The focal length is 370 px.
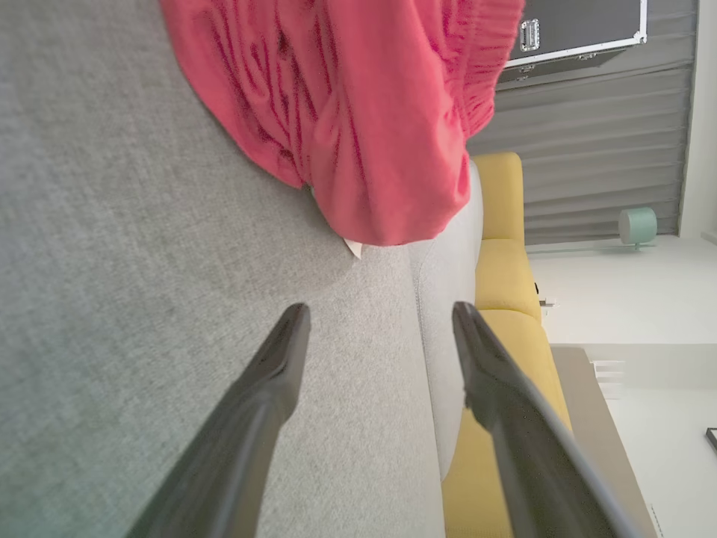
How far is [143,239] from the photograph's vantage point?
122 mm

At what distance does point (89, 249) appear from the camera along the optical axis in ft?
0.365

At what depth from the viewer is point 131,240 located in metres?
0.121

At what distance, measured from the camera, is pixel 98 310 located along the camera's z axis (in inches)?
4.33

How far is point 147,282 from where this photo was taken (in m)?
0.123

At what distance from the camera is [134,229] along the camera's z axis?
12.1cm

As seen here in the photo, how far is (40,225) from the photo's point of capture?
0.334 feet

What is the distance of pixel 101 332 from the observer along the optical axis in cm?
10.8
